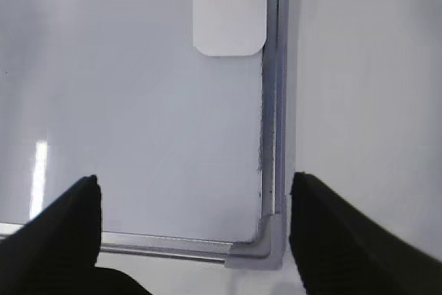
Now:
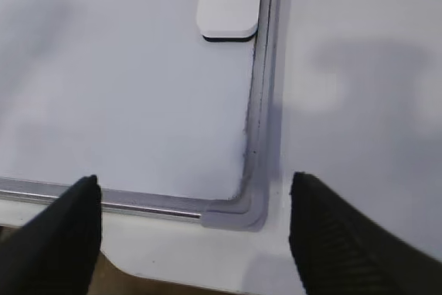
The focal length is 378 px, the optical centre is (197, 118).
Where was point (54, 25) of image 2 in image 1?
[29, 38]
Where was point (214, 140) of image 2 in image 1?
[228, 178]
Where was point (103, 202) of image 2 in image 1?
[130, 245]
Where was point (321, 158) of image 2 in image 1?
[336, 187]
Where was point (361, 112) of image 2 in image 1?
[378, 133]
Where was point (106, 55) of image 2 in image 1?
[98, 78]
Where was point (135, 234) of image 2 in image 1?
[166, 269]
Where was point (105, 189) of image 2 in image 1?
[130, 232]
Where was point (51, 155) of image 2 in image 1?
hidden
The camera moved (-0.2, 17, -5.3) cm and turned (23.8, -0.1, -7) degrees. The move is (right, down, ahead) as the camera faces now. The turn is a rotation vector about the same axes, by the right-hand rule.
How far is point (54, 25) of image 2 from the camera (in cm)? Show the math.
In image 1: (29, 38)
Lens distortion: small
With the camera's turn undone = (29, 38) rotated by (-23.8, 0.1, 7) degrees = (33, 177)
Parallax in y = 177 − 25 = 152 px
Pixels from centre = 177 − 118 = 59 px
Depth = (focal length × move down − pixels from centre × move ahead) ÷ parallax = (378 × 17 − 59 × (-5.3)) ÷ 152 = (6426 − (-312.7)) ÷ 152 = 6738.7 ÷ 152 = 44.3 cm
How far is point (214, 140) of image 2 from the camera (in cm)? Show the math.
In image 1: (228, 178)
Lens distortion: small
With the camera's turn undone = (228, 178) rotated by (-23.8, 0.1, 7) degrees = (214, 366)
Parallax in y = 366 − 140 = 226 px
Pixels from centre = 366 − 118 = 248 px
Depth = (focal length × move down − pixels from centre × move ahead) ÷ parallax = (378 × 17 − 248 × (-5.3)) ÷ 226 = (6426 − (-1314.4)) ÷ 226 = 7740.4 ÷ 226 = 34.2 cm
